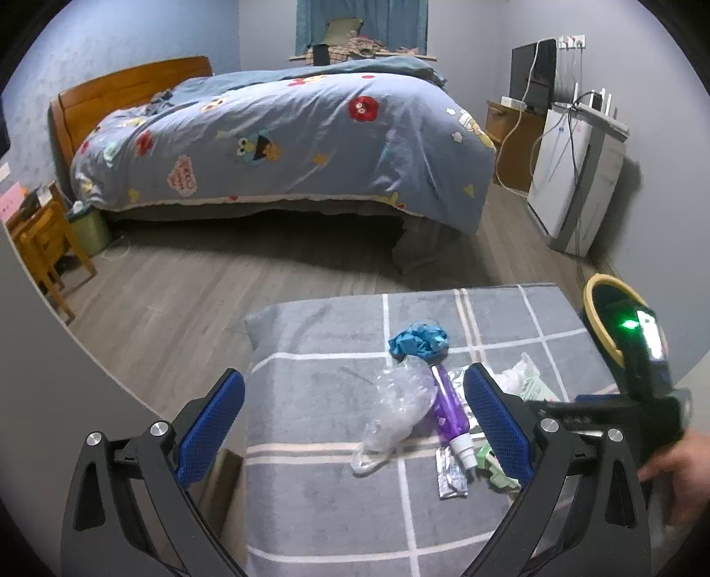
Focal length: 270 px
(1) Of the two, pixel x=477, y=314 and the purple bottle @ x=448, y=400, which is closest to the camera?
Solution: purple bottle @ x=448, y=400
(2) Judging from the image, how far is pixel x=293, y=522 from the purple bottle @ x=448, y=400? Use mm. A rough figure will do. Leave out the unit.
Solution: 209
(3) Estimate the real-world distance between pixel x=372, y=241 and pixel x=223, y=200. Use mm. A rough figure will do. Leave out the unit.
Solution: 528
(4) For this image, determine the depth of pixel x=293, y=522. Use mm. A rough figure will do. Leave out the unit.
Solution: 192
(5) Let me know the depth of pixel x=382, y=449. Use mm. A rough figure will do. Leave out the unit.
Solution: 242
